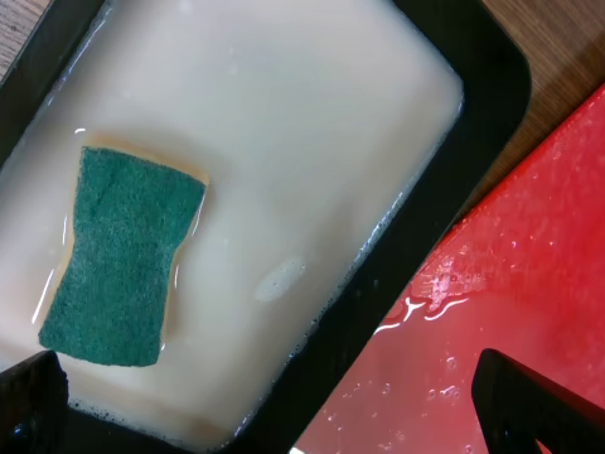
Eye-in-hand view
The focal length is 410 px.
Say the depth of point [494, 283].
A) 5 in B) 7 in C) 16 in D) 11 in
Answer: D
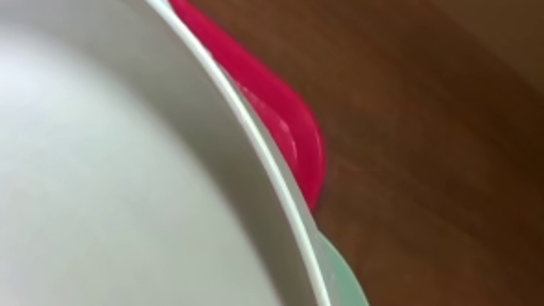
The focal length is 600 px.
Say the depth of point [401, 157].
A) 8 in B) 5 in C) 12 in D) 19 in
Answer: D
